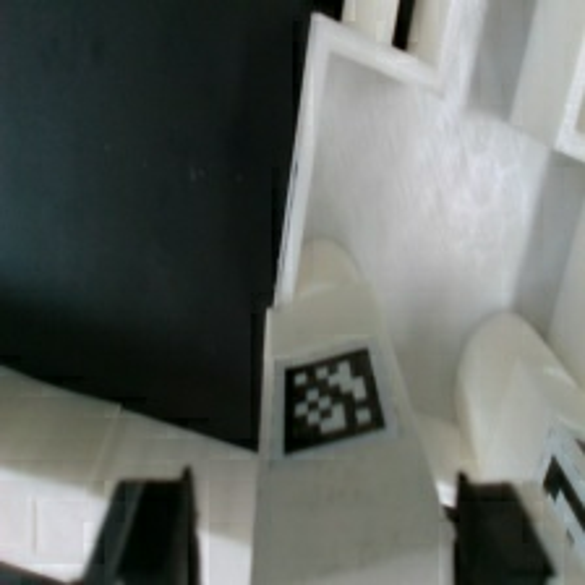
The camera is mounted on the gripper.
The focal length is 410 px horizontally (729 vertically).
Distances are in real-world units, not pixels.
As the crow flies, the spot at pixel column 552, row 197 to the spot at pixel column 137, row 434 is 15 cm.
Between the spot at pixel column 356, row 541 and the spot at pixel column 137, row 434, the nearer to the camera turns out to be the spot at pixel column 356, row 541.
The real-world distance between the spot at pixel column 108, row 92 and the spot at pixel column 280, row 244 is approximately 6 cm.
Weighing the spot at pixel column 338, row 351 against the spot at pixel column 280, row 244 for camera distance, the nearer is the spot at pixel column 338, row 351.
The segment joining the spot at pixel column 356, row 541 and the spot at pixel column 338, row 351 has a length of 4 cm.
From where the picture was taken, the spot at pixel column 37, row 453 is about 13 cm away.
